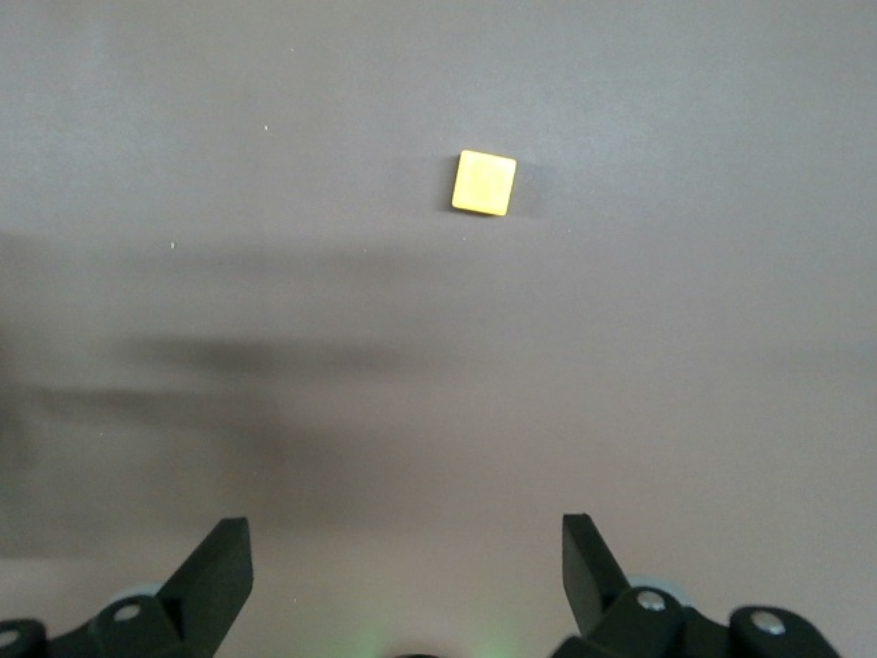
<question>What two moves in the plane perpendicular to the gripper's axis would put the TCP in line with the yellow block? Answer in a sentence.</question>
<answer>To center the yellow block on the tool axis, the gripper moves 5.1 centimetres to the right and 15.0 centimetres up.</answer>
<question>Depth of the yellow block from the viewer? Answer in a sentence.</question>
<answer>The yellow block has a depth from the camera of 47.5 centimetres.</answer>
